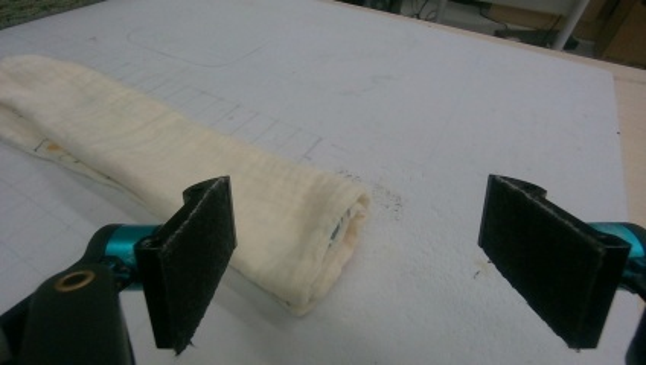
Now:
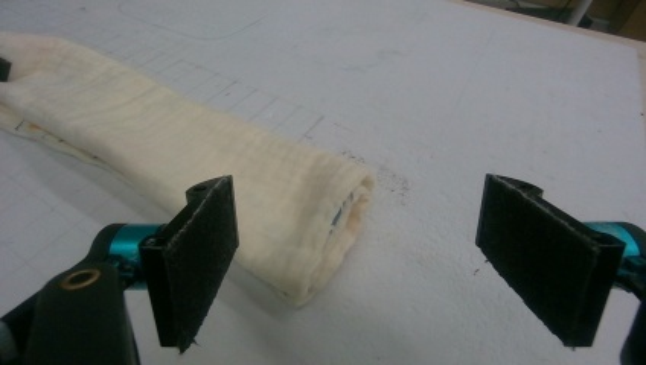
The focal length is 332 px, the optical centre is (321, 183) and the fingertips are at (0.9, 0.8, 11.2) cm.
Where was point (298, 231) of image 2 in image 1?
[299, 245]
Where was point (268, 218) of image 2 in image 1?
[272, 233]
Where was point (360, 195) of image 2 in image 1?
[356, 211]
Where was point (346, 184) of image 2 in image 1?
[344, 201]
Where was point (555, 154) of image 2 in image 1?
[538, 171]
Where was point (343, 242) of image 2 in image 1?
[341, 255]
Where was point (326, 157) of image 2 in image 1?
[325, 176]
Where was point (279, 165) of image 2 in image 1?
[282, 184]
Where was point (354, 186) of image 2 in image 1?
[351, 203]
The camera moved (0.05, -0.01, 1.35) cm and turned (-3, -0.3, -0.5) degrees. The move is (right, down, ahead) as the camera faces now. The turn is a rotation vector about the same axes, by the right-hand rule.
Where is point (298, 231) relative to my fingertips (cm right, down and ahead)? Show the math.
In image 1: (299, 245)
Lens distortion: small
Without the rotation = (299, 245) rotated by (3, 0.3, 0.5) degrees = (300, 227)
Disparity in y = 227 - 231 = -4 px, too small to triangulate
Depth: about 14.4 cm
Right of the camera = (x - centre x) * depth / focal length = (298 - 321) * 14.4 / 332 = -1.0 cm
Down from the camera = (y - centre y) * depth / focal length = (231 - 183) * 14.4 / 332 = 2.1 cm
From the fingertips = (right, down, depth) - fingertips = (-1.0, 2.1, 14.4) - (0.9, 0.8, 11.2) = (-1.9, 1.3, 3.2) cm
Would the fingertips close on that exact spot? no
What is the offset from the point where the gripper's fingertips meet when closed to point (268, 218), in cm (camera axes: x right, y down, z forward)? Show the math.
In image 1: (272, 233)
Lens distortion: small
Without the rotation = (272, 233) rotated by (3, 0.3, 0.5) degrees = (274, 215)
Disparity in x = 274 - 268 = 6 px, too small to triangulate
Depth: about 15.2 cm
Right of the camera = (x - centre x) * depth / focal length = (268 - 321) * 15.2 / 332 = -2.4 cm
Down from the camera = (y - centre y) * depth / focal length = (218 - 183) * 15.2 / 332 = 1.6 cm
From the fingertips = (right, down, depth) - fingertips = (-2.4, 1.6, 15.2) - (0.9, 0.8, 11.2) = (-3.3, 0.8, 4.0) cm
Would the fingertips close on that exact spot? no
